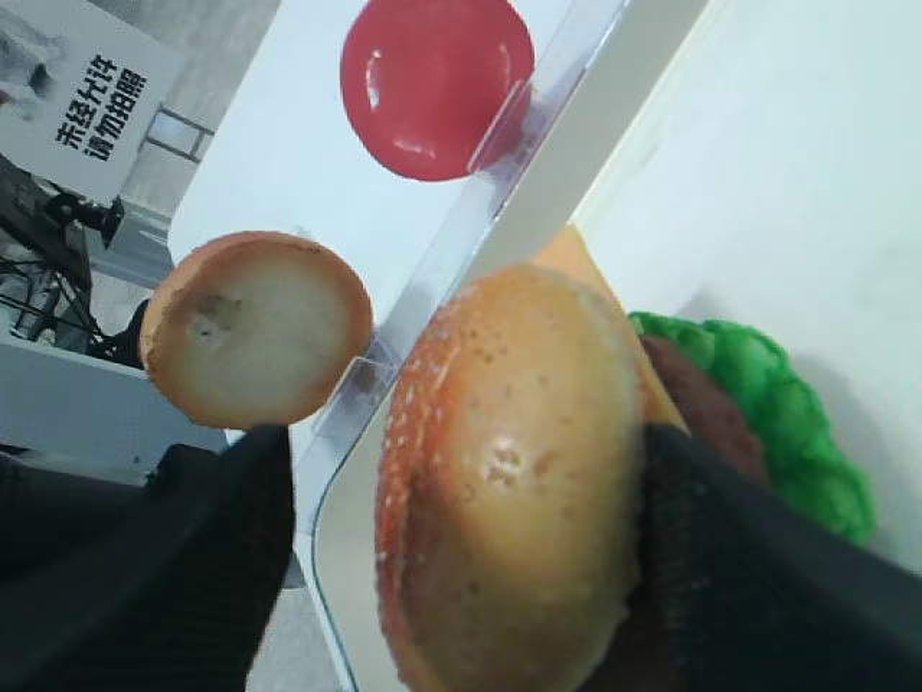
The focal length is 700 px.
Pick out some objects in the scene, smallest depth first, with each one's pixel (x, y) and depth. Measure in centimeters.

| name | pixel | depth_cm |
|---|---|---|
| green toy lettuce | [806, 466] | 15.5 |
| white tray | [771, 179] | 21.2 |
| red toy tomato slice | [424, 82] | 27.1 |
| white paper sign | [82, 88] | 251.7 |

